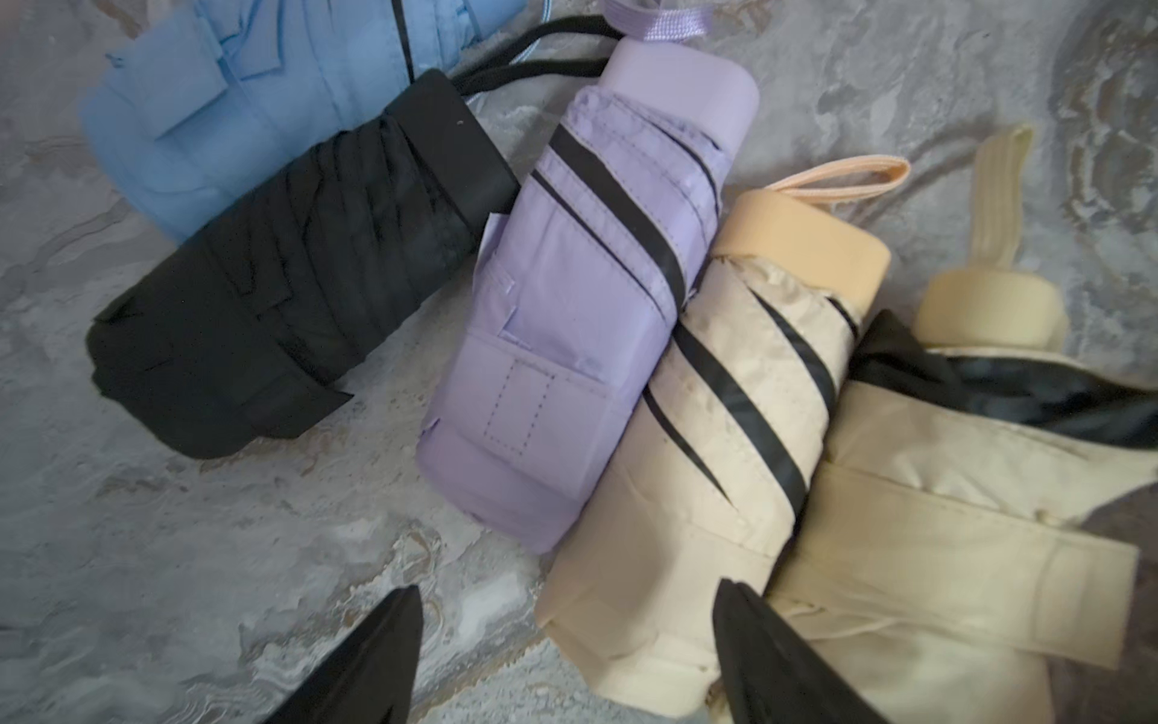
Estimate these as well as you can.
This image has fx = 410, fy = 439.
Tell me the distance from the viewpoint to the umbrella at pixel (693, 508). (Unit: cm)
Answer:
about 11.5 cm
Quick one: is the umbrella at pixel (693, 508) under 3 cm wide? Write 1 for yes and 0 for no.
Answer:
0
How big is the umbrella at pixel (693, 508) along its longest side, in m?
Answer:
about 0.190 m
